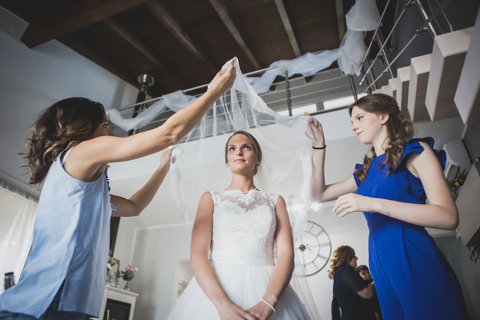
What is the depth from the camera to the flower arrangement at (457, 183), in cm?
318.4
